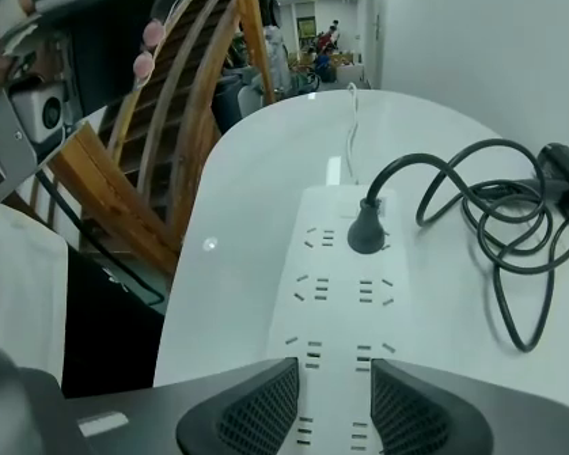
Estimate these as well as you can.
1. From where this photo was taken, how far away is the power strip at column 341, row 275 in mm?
around 130 mm
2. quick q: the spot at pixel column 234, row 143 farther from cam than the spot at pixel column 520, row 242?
yes
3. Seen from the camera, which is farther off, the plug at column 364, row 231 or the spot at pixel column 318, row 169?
the spot at pixel column 318, row 169
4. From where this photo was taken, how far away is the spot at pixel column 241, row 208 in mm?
around 239 mm
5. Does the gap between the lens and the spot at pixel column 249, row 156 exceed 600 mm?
no
